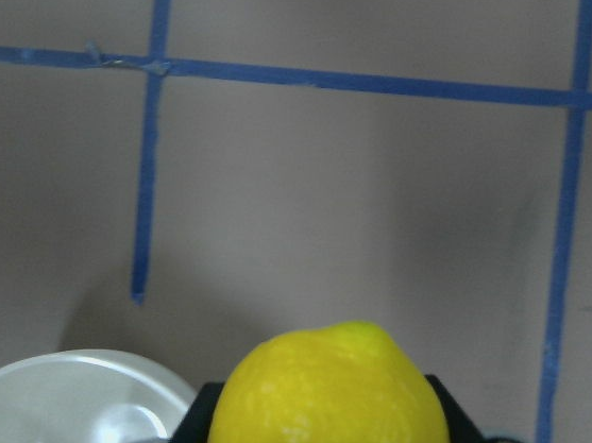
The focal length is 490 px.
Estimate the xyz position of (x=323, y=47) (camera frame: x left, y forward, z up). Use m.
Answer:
(-0.016, 0.287, 0.101)

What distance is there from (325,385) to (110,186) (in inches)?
8.16

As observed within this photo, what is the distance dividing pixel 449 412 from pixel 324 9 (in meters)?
0.234

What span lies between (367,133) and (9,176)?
21.5 centimetres

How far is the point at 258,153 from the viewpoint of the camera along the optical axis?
28.9 cm

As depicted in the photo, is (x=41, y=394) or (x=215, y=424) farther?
(x=41, y=394)

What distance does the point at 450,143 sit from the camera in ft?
0.944

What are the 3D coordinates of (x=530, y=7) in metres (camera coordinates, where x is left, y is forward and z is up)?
(-0.133, 0.285, 0.122)

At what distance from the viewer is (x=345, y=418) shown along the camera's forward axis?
124 mm

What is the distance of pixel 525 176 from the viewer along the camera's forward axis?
0.945 feet

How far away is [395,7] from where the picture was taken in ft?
0.937

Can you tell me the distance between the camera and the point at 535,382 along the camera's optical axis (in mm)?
292

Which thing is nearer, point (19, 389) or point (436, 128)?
point (19, 389)

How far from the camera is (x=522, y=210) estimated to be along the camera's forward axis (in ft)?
0.947

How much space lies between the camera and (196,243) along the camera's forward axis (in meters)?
0.292

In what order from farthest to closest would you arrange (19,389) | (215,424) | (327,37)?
1. (327,37)
2. (19,389)
3. (215,424)

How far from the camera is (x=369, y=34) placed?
286mm

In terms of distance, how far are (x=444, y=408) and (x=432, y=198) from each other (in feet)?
0.569

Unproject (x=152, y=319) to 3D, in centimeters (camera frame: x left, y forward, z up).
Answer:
(8.6, 29.4, -5.9)

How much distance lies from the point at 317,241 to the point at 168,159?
100 millimetres

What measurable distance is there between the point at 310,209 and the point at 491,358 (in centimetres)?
13.7

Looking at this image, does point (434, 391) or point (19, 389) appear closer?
point (434, 391)

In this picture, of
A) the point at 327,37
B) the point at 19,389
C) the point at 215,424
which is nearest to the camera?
the point at 215,424
